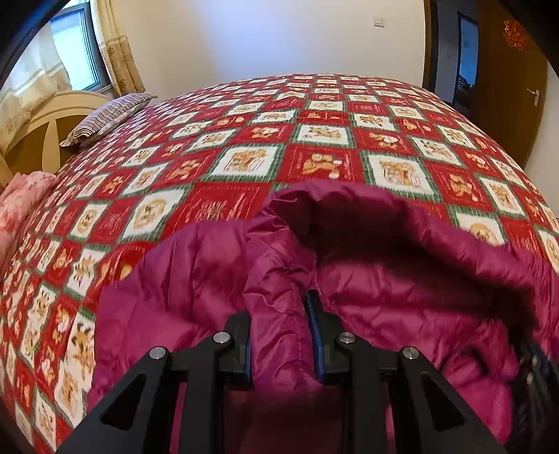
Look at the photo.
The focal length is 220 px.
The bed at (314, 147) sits 27 cm from the camera.
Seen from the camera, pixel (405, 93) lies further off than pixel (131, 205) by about 26 cm.
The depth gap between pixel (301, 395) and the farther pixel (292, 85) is 53 cm.
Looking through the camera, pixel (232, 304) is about 12 cm away.
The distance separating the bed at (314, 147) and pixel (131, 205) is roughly 27 cm.
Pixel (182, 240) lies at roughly 13 cm from the camera.
